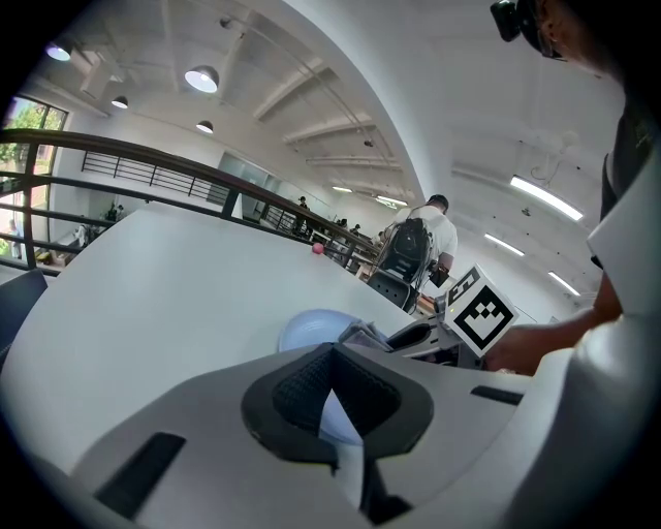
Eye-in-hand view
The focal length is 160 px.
Euclidean point (362, 166)–the cloth located at (362, 333):
5.84 m.
the cloth located at (362, 333) depth:
0.21 m.
estimated depth of point (261, 342):
0.21 m.
camera-nearest of point (454, 195) and point (446, 170):
Point (446, 170).
point (292, 277) range from camera:
0.49 m.
